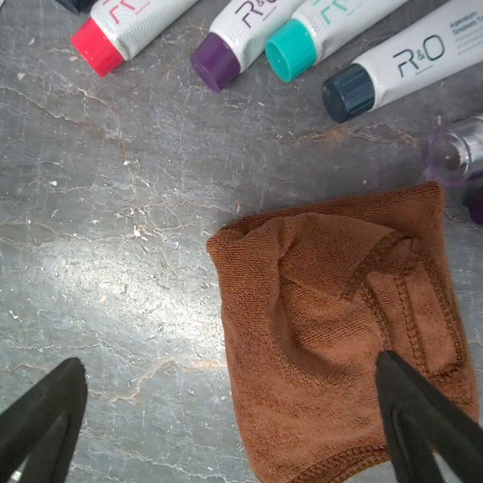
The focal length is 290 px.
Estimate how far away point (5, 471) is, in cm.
6.6
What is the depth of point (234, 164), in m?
0.207
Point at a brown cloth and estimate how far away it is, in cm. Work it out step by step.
Location: (327, 307)
Opposite edges: (226, 361), (462, 320)
Size in pixels = sqrt((462 - 226)^2 + (361 - 320)^2) = 240 px
Real size ≈ 14.6 cm
Distance from the camera = focal length * real size / size in pixels = 290 * 14.6 / 240 = 17.6 cm
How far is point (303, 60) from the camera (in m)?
0.175
